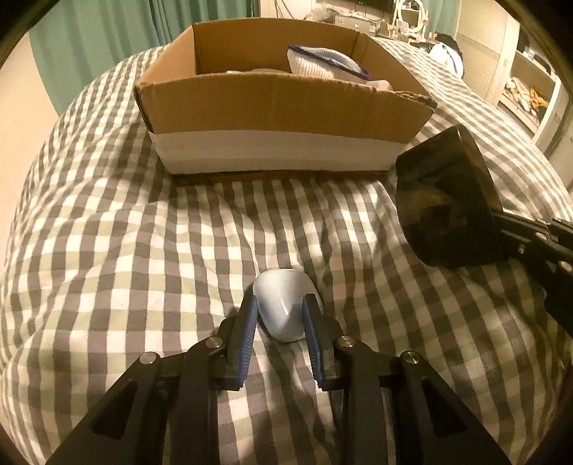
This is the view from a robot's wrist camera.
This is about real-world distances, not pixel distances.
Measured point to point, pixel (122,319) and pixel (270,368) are 80 mm apart.
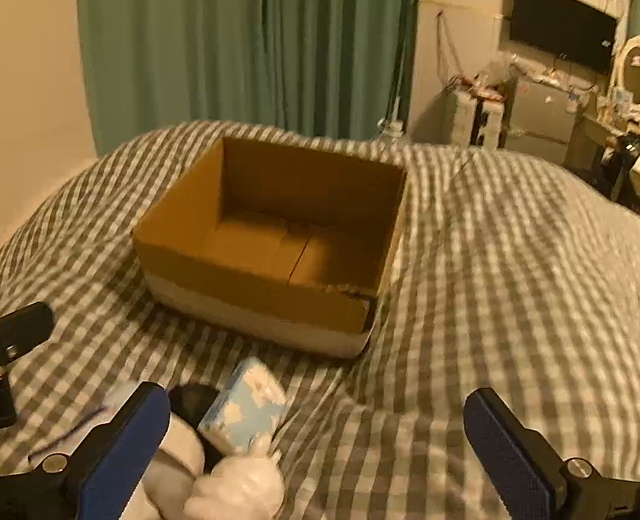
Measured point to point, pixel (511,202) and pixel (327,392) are 324 mm apart.
